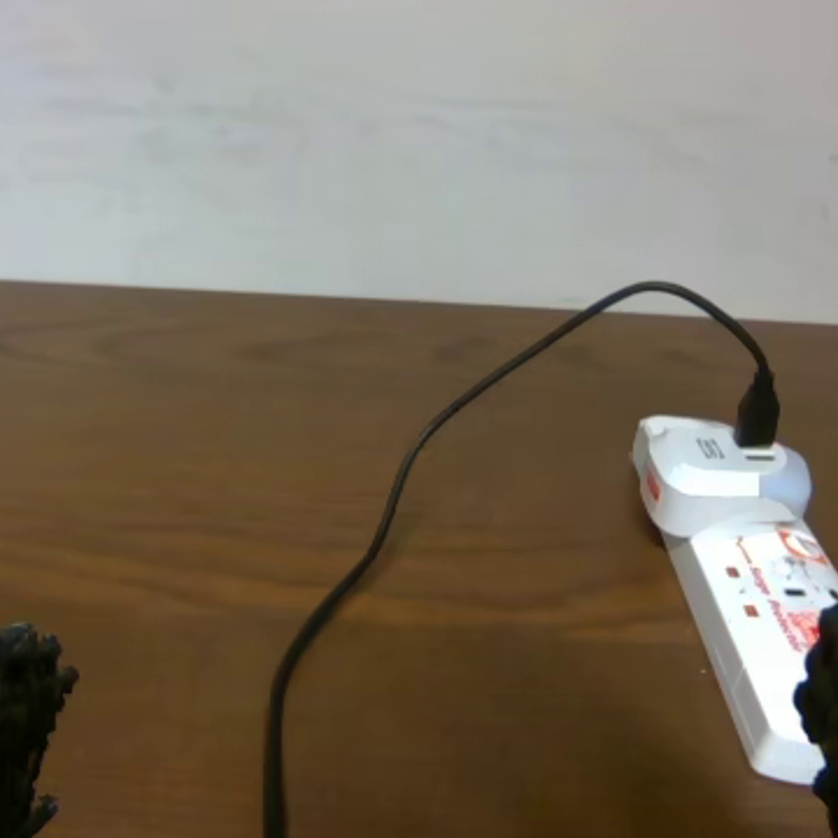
Relative to where the hand is now, is the white adapter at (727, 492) left or right? Use a full sentence. Answer: With respect to the fingers, the white adapter is located on the right.
Determine if the end effector, advanced 40 cm along its pointing direction, would still be short of the white adapter. Return a boolean. Answer: false
